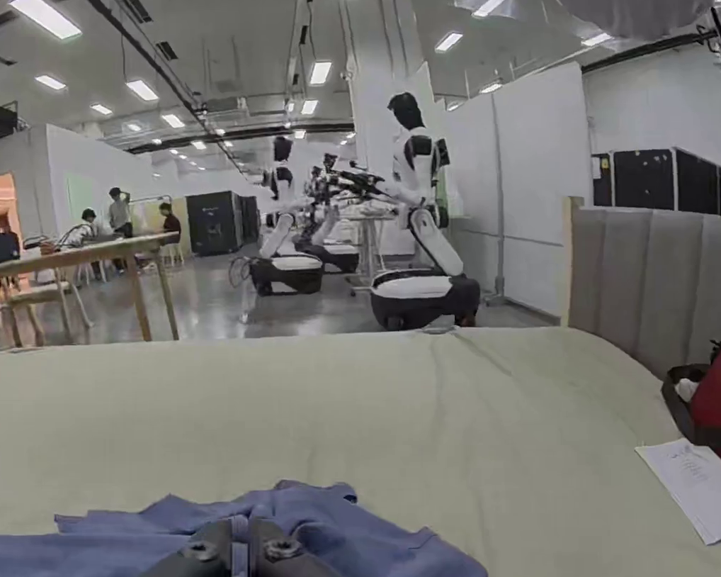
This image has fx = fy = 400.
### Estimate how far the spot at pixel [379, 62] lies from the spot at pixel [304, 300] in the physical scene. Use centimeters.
Approximately 409.8 centimeters.

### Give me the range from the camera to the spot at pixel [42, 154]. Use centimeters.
Depth: 520.3 centimeters.

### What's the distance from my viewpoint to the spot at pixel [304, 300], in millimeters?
Roughly 3718 millimeters.

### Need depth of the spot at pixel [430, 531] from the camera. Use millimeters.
The camera is 354 millimeters from the spot at pixel [430, 531].

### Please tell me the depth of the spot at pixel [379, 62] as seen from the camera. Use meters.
Around 5.602 meters.

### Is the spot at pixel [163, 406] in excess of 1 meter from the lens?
nope

